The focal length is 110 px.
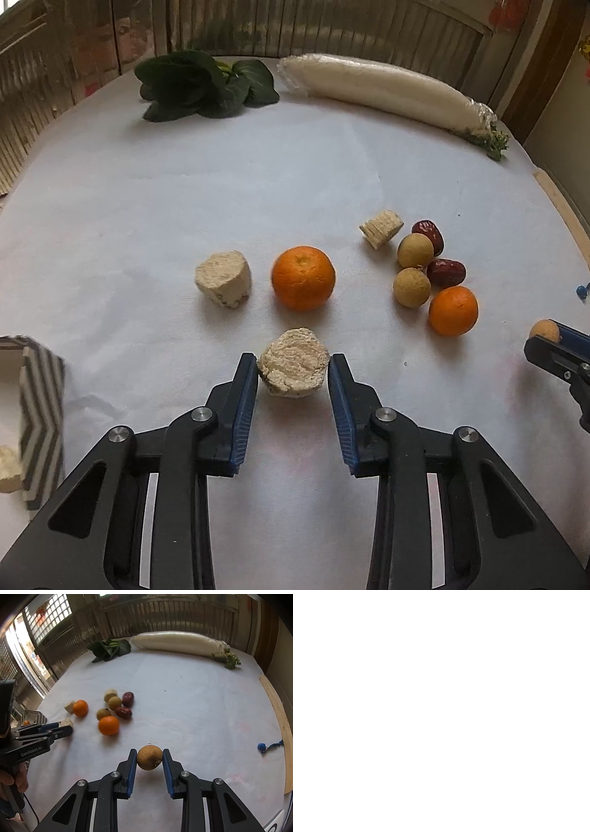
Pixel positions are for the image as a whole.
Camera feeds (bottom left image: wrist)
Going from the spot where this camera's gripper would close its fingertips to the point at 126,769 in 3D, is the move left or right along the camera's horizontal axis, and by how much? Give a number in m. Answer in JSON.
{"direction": "left", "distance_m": 0.018}

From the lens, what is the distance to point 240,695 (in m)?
0.17

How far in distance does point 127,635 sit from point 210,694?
0.53m

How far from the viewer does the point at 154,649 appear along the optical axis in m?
0.31

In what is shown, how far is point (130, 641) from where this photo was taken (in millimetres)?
313

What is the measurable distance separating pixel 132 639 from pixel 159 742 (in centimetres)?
35.0

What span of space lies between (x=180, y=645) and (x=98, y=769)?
34.9cm

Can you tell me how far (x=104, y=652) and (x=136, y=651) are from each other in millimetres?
122

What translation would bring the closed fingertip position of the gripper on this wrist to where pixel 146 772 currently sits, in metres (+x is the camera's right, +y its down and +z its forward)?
(-0.002, 0.024, 0.003)

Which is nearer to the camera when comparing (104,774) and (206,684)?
(104,774)

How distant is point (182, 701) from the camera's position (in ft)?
0.59

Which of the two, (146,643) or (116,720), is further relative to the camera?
(146,643)

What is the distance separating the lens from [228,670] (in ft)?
0.71

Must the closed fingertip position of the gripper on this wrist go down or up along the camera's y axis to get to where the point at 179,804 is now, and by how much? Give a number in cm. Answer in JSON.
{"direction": "down", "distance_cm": 5.8}

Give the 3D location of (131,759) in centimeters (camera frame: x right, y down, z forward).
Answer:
(-1.5, 3.3, 10.0)

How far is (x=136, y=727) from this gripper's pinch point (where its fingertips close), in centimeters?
5.4

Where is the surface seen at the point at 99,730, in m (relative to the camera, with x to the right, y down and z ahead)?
(-0.071, 0.010, 0.156)

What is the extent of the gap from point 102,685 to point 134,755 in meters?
0.21

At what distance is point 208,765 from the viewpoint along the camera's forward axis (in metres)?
0.12

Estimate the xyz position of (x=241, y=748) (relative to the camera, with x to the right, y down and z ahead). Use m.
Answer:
(0.139, 0.037, 0.122)

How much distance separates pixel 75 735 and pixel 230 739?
262 mm

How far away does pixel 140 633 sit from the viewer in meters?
0.42

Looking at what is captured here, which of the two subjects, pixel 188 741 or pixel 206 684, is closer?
pixel 188 741

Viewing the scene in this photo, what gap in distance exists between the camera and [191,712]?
0.551 ft

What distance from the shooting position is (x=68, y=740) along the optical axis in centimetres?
17.6

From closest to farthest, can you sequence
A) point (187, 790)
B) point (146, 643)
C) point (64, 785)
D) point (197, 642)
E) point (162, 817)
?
1. point (187, 790)
2. point (162, 817)
3. point (64, 785)
4. point (197, 642)
5. point (146, 643)

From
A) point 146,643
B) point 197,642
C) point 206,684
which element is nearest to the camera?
point 206,684
